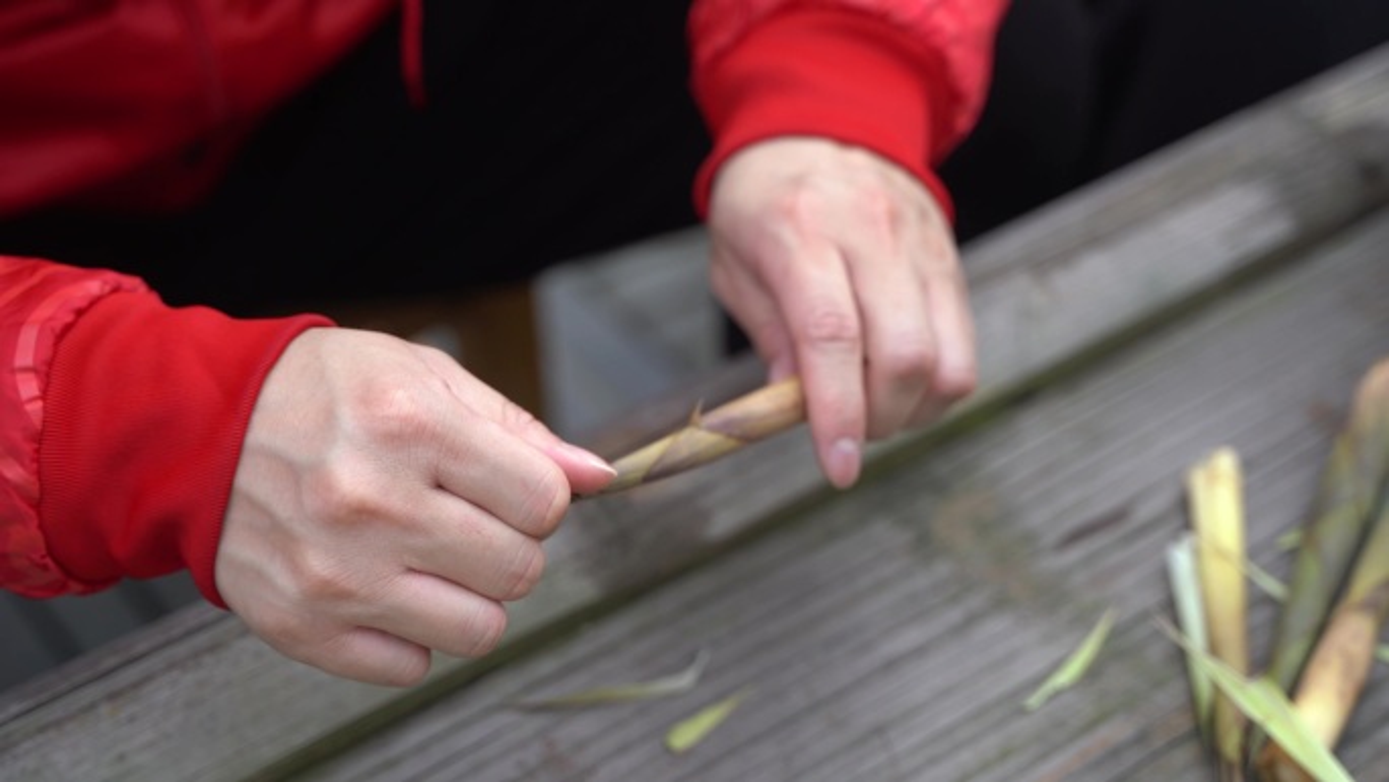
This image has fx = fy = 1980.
What's the z-distance of the shredded husk fragment @ 626,689 from the camera?
Answer:
roughly 22.0 inches
I'm wondering how far the spot at pixel 468,673 is from the bamboo shoot husk @ 713,435.
Answer:
roughly 3.9 inches
I need to know which is nearer the camera, the bamboo shoot husk @ 713,435 or the spot at pixel 1164,360.
Answer:
the bamboo shoot husk @ 713,435
how far the spot at pixel 1164,360 from the shredded husk fragment @ 626,689
Answer:
roughly 8.5 inches
Can you tell how far the spot at pixel 208,671 is from the camera?
Answer:
roughly 21.6 inches
What's the depth of the spot at pixel 1298,606 in this frame?
Answer:
roughly 22.3 inches
